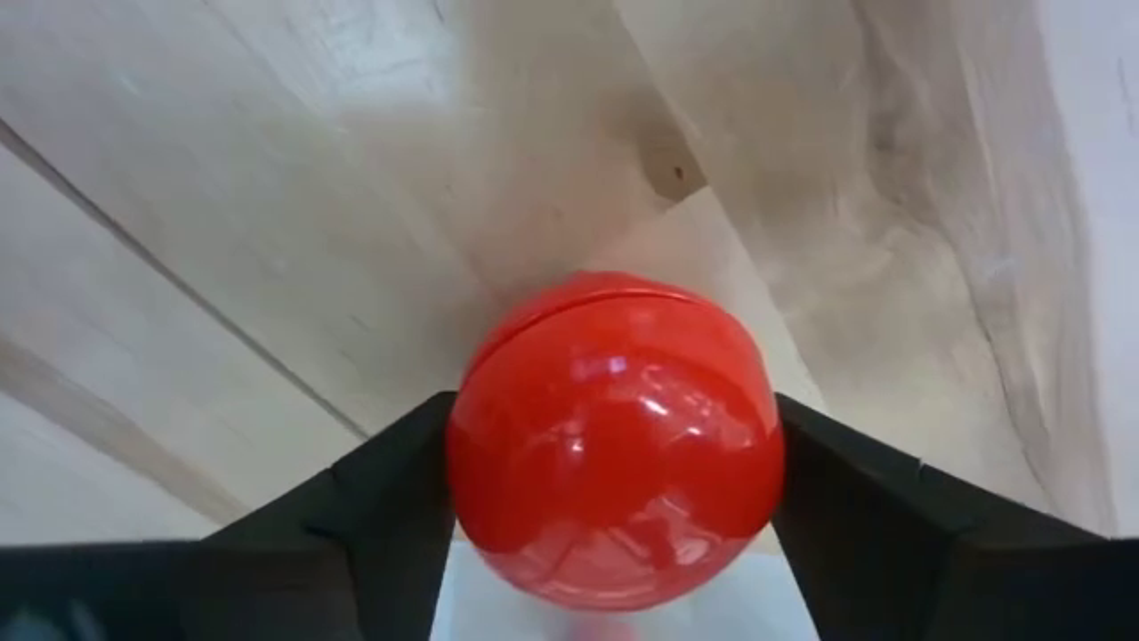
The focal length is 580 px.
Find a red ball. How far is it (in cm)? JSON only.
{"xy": [614, 437], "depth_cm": 7.7}
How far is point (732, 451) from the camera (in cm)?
8.0
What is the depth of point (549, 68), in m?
0.09
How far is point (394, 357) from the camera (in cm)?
11.4
